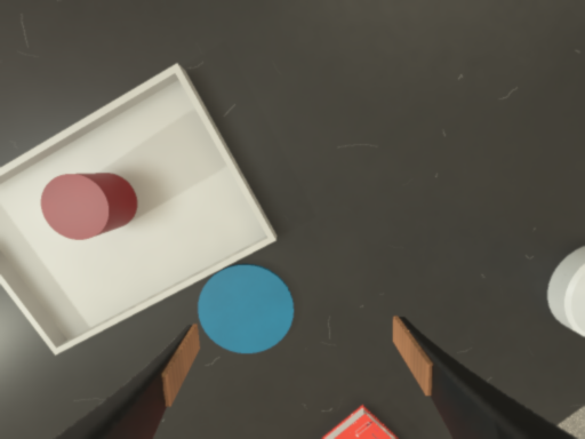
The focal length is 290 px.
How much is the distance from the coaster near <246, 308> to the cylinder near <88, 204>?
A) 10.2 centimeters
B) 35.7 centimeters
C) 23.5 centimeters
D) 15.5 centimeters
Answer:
D)
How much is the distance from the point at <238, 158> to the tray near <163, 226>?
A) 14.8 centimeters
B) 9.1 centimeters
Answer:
B)
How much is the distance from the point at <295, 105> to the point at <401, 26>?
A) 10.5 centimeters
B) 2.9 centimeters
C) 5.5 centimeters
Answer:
A)
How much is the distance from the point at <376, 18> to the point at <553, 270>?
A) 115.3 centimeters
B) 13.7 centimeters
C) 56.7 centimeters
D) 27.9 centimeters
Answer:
D)
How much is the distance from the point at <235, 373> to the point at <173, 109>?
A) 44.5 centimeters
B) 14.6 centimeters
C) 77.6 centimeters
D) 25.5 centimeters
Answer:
D)
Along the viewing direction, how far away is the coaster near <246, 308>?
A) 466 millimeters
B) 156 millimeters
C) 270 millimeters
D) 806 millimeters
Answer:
C)
